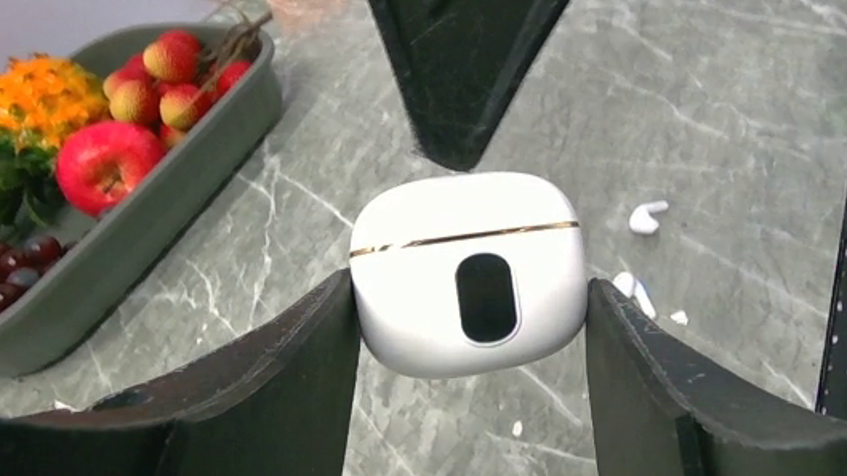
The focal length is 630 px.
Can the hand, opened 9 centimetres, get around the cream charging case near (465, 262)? Yes.
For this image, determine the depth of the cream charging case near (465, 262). 13.1 centimetres from the camera.
